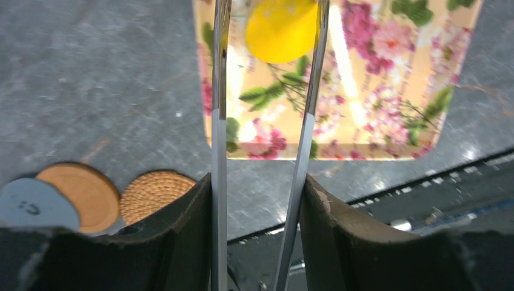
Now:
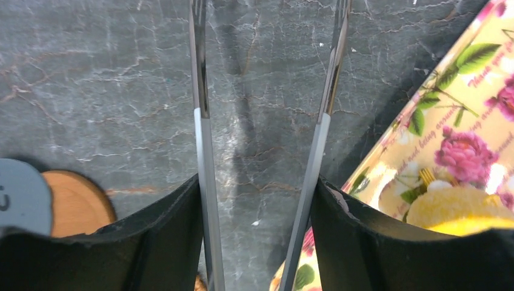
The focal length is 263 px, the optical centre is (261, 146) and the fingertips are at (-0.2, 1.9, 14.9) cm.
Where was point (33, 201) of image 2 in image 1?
[48, 197]
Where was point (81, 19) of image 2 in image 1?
out of view
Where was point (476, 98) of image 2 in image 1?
out of view
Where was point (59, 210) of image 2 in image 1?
[66, 191]
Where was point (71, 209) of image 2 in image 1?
[72, 185]
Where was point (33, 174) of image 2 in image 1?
[32, 181]
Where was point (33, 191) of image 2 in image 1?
[42, 191]
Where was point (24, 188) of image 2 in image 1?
[37, 192]
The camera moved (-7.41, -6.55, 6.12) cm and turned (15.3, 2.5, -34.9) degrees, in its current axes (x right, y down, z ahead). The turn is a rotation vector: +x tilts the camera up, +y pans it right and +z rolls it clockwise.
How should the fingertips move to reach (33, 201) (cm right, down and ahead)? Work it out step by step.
Same point in image 1: (48, 197)
Lens distortion: small
With the camera's turn undone = (48, 197) rotated by (-15.3, -2.5, 34.9) degrees = (13, 125)
Disparity in y = 125 − 201 = -76 px
Pixels from centre = 125 − 146 = -21 px
Depth = (focal length × move down − pixels from centre × move ahead) / disparity = (263 × (-6.55) − (-21) × 6.12) / (-76) = (-1722.65 − (-128.52)) / (-76) = -1594.13 / (-76) = 21.0 cm
Right of the camera ≈ -18.5 cm
Down from the camera ≈ 4.4 cm
From the fingertips = (right, down, depth) − fingertips = (-18.5, 4.4, 21.0) − (-0.2, 1.9, 14.9) = (-18.3, 2.5, 6.1) cm
Between the fingers? no
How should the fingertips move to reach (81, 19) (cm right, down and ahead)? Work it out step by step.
Same point in image 1: out of view, so can't triangulate
Estimated depth ≈ 18.9 cm
Right of the camera ≈ -13.1 cm
Down from the camera ≈ -9.3 cm
From the fingertips = (right, down, depth) − fingertips = (-13.1, -9.3, 18.9) − (-0.2, 1.9, 14.9) = (-12.9, -11.2, 4.0) cm
Between the fingers? no
